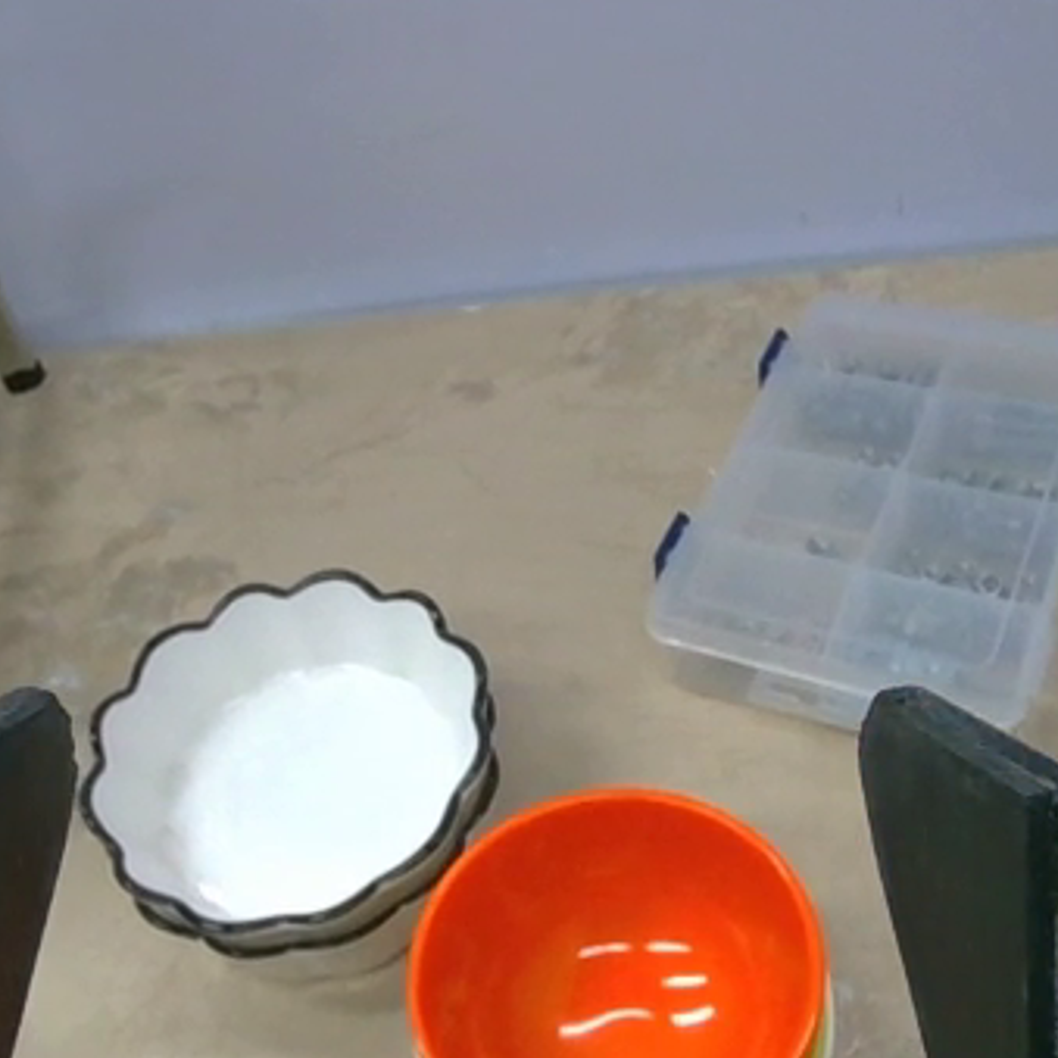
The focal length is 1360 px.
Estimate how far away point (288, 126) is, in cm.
68.9
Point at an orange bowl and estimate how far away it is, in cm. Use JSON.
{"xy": [616, 984], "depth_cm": 39.4}
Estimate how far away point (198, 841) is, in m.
0.477
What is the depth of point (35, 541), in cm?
65.2
